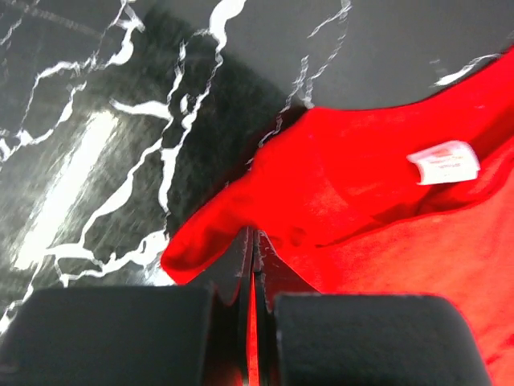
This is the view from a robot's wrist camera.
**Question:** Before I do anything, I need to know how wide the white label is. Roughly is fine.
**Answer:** About 27 mm across.

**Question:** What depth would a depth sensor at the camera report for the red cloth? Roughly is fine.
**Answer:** 150 mm or so.

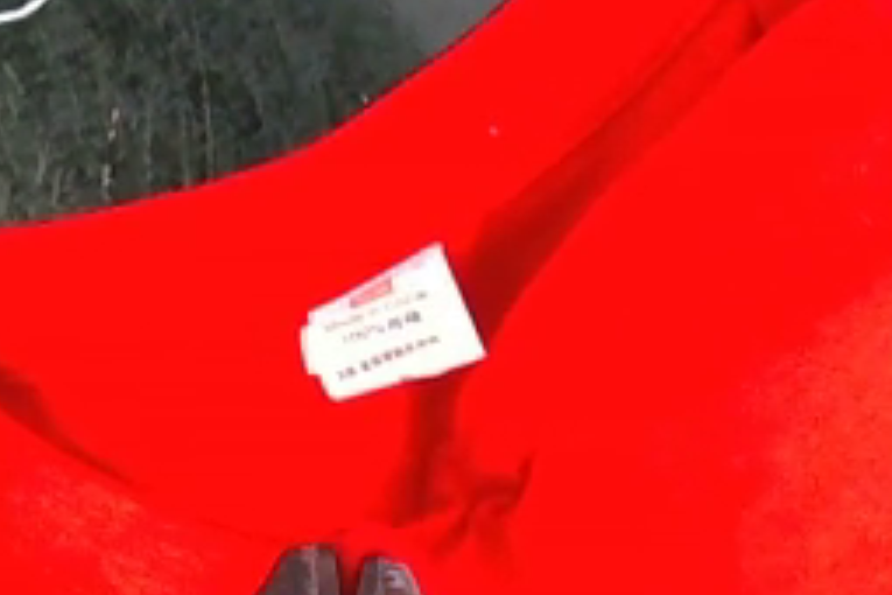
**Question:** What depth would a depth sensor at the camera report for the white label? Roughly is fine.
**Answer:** 214 mm or so.

